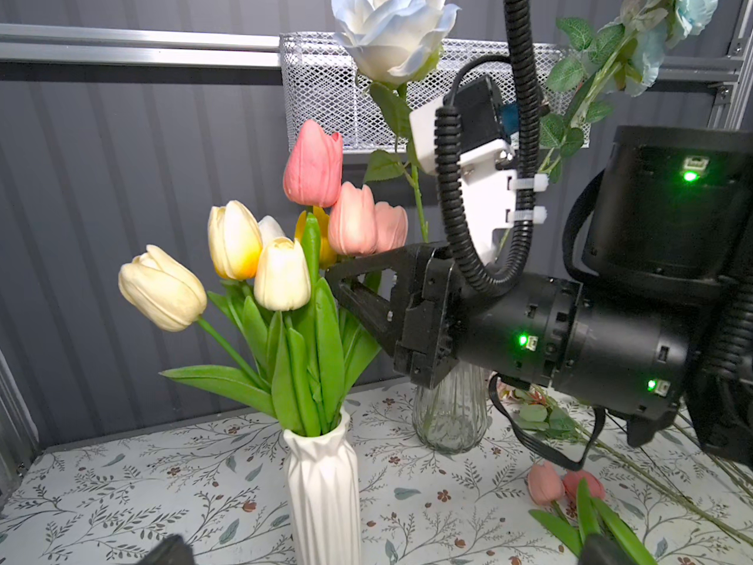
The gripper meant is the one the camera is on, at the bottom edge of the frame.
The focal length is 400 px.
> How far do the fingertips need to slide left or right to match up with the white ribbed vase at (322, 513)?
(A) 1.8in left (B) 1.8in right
(A) 1.8in left
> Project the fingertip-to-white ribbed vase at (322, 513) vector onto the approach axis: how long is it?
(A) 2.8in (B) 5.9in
(B) 5.9in
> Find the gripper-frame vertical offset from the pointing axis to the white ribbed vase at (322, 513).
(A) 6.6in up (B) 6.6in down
(B) 6.6in down
